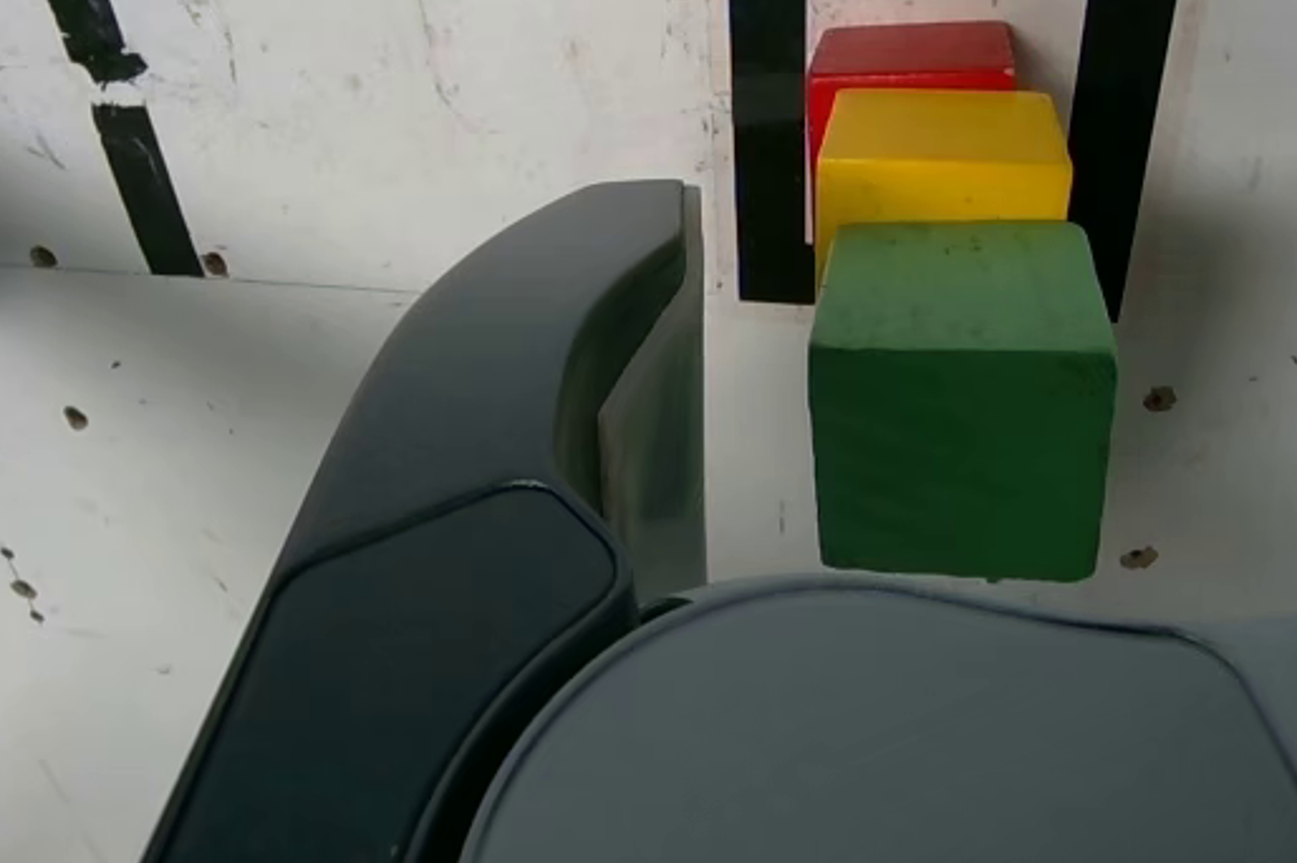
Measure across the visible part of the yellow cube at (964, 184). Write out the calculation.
True size ≈ 4.0 cm
Opposite edges: (818, 184), (1068, 184)
Size in pixels = 1068 − 818 = 250 px
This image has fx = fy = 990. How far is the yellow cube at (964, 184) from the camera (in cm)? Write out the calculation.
Distance = focal length × true size / size in pixels = 990 × 4.0 / 250 = 15.8 cm
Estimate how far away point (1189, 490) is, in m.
0.268
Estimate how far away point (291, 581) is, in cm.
7.3
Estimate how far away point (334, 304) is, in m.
0.305
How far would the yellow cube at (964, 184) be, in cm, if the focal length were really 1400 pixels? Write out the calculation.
Distance = focal length × true size / size in pixels = 1400 × 4.0 / 250 = 22.4 cm
